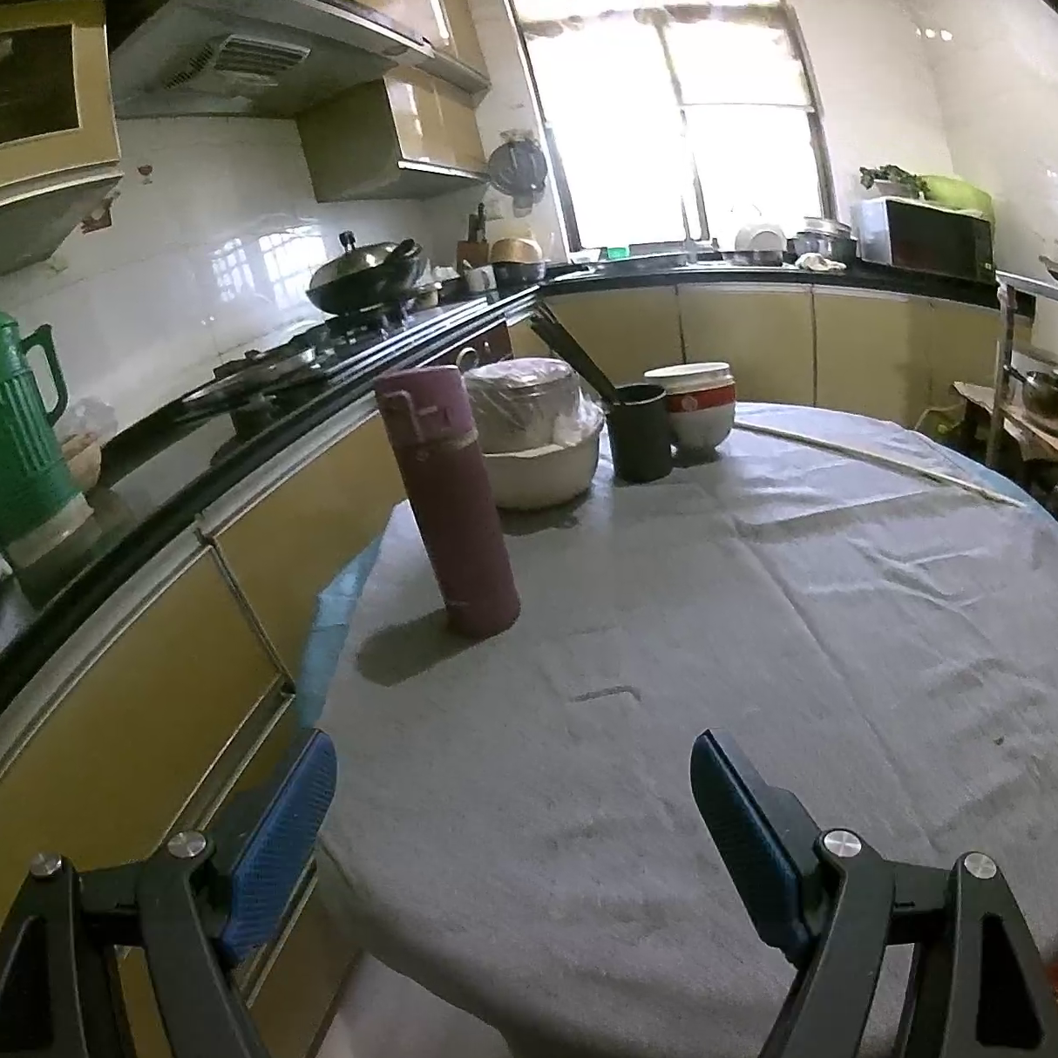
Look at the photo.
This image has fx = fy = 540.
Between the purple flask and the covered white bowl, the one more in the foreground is the purple flask.
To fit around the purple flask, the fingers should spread 0.06 m.
